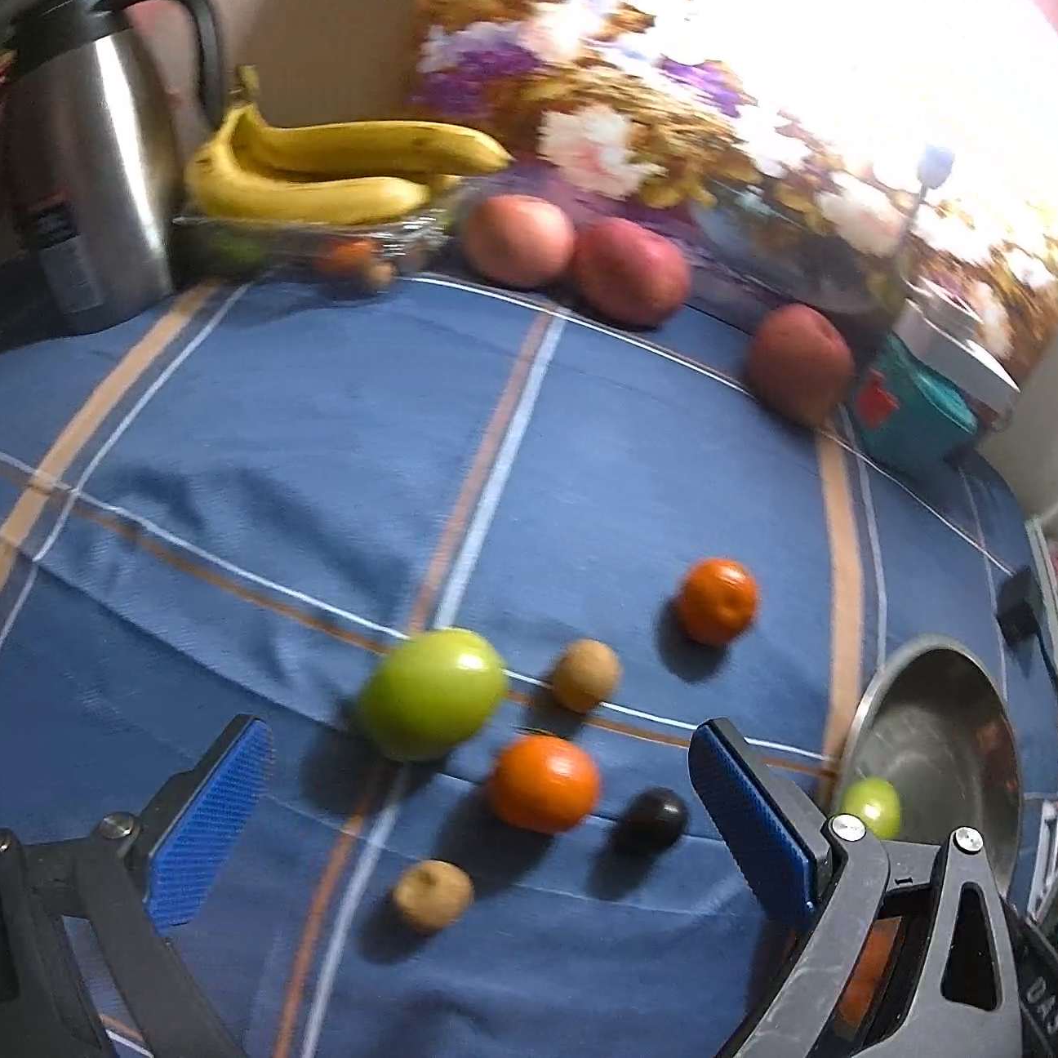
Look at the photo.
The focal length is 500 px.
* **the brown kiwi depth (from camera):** 135 mm
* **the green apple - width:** 51 mm
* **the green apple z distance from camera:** 151 mm
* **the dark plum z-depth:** 153 mm
